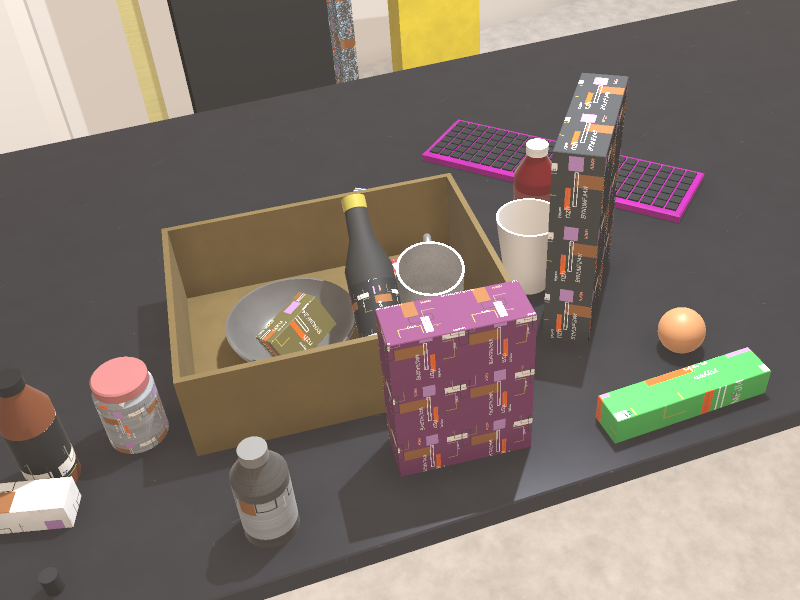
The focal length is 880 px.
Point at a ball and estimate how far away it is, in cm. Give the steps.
Position in the image: (681, 330)
Endpoints: (658, 330), (705, 330)
Span in pixels = 705 - 658 = 47 px
Physical span: about 5.5 cm
Depth = focal length * physical span / span in pixels = 880 * 5.5 / 47 = 103.0 cm
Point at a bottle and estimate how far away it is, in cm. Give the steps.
Position in the image: (264, 494)
Endpoints: (235, 499), (291, 483)
Span in pixels = sqrt((291 - 235)^2 + (499 - 483)^2) = 58 px
Physical span: about 5.7 cm
Depth = focal length * physical span / span in pixels = 880 * 5.7 / 58 = 86.5 cm
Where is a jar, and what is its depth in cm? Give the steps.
Position in the image: (129, 405)
Endpoints: (111, 360), (147, 449)
Span in pixels = sqrt((147 - 111)^2 + (449 - 360)^2) = 96 px
Physical span: about 11.1 cm
Depth = focal length * physical span / span in pixels = 880 * 11.1 / 96 = 101.8 cm
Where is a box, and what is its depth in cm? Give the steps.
Position in the image: (681, 394)
Endpoints: (599, 422), (766, 366)
Span in pixels = sqrt((766 - 599)^2 + (422 - 366)^2) = 176 px
Physical span: about 20.5 cm
Depth = focal length * physical span / span in pixels = 880 * 20.5 / 176 = 102.5 cm
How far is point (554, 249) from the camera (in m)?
1.04
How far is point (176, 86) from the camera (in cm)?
351.2
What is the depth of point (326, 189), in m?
1.43
